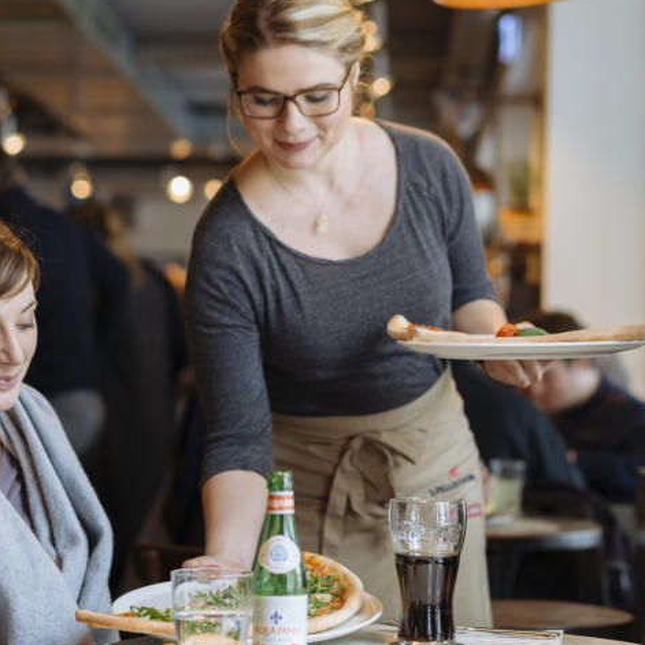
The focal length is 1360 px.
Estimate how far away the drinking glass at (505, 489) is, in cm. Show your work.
Edges: (506, 458), (504, 520)
Physical span ≈ 18.2 cm
Span in pixels = sqrt((506 - 504)^2 + (520 - 458)^2) = 62 px
Distance from the camera = focal length * physical span / span in pixels = 1360 * 18.2 / 62 = 399.2 cm
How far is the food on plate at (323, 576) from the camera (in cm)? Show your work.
Edges: (75, 614), (380, 614)
Physical span ≈ 41.9 cm
Span in pixels = 380 - 75 = 305 px
Distance from the camera = focal length * physical span / span in pixels = 1360 * 41.9 / 305 = 186.8 cm
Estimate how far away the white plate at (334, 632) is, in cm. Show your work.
Edges: (117, 611), (380, 618)
Physical span ≈ 37.3 cm
Span in pixels = sqrt((380 - 117)^2 + (618 - 611)^2) = 263 px
Distance from the camera = focal length * physical span / span in pixels = 1360 * 37.3 / 263 = 192.9 cm
